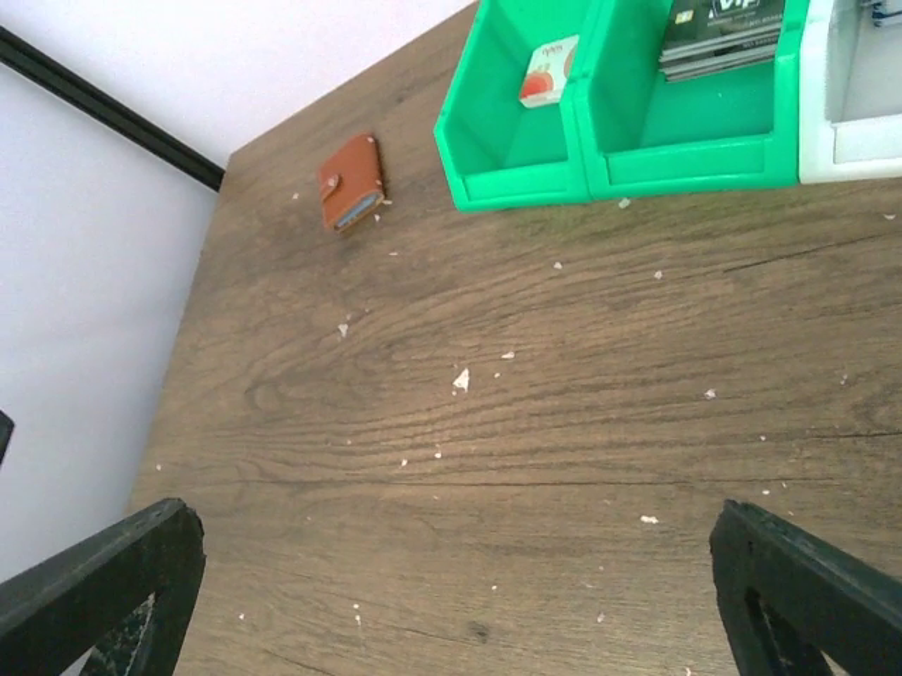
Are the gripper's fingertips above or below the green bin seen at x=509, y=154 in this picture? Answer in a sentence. In the picture, the gripper's fingertips are below the green bin seen at x=509, y=154.
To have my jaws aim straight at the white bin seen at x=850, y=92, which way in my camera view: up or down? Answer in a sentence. In the wrist camera image, pointing straight at the white bin seen at x=850, y=92 requires the gripper to move up.
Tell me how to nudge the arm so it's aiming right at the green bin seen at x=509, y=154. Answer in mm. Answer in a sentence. To face the green bin seen at x=509, y=154 head-on, the hand should translate 45 millimetres to the right and 15 millimetres up.
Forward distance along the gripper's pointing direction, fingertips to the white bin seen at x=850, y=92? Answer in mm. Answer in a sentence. Moving straight along its axis, the tool tip reaches the level of the white bin seen at x=850, y=92 after 276 millimetres.
